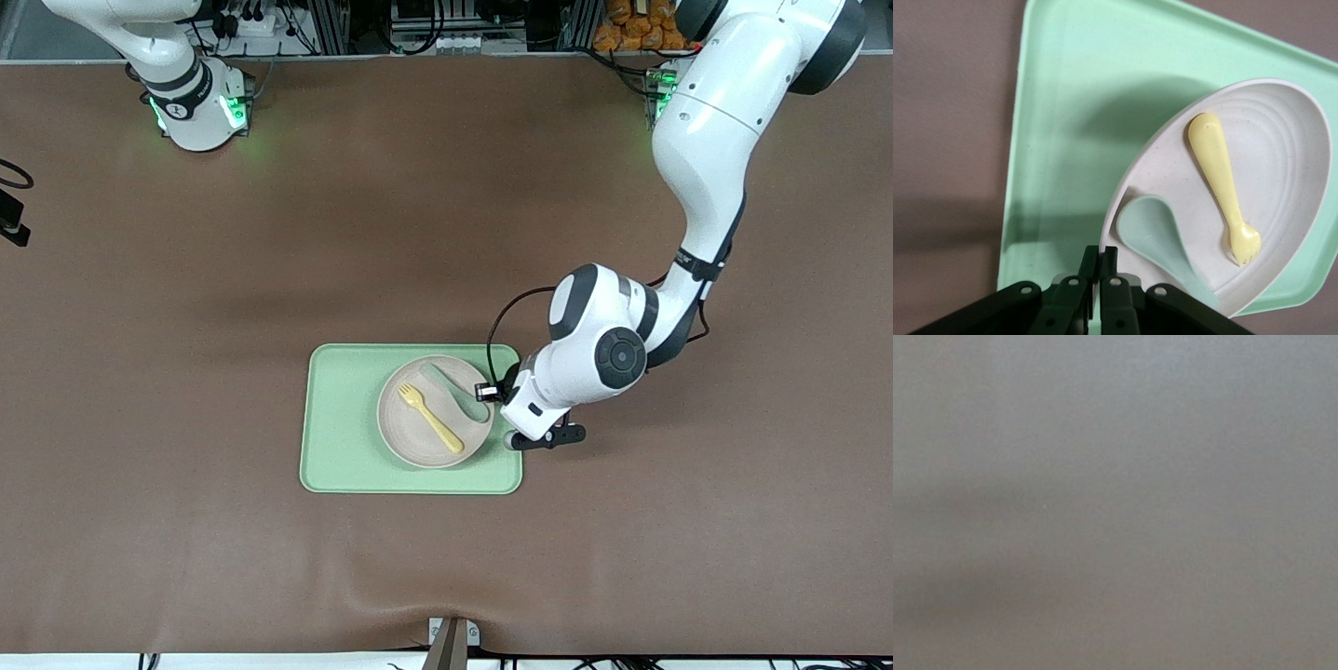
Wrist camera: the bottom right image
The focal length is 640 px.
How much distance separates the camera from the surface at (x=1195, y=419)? 0.610 m
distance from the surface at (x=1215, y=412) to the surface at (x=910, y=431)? 0.291 m
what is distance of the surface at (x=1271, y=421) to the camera 0.614 m
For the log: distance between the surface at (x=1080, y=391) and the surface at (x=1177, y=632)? 0.256 m
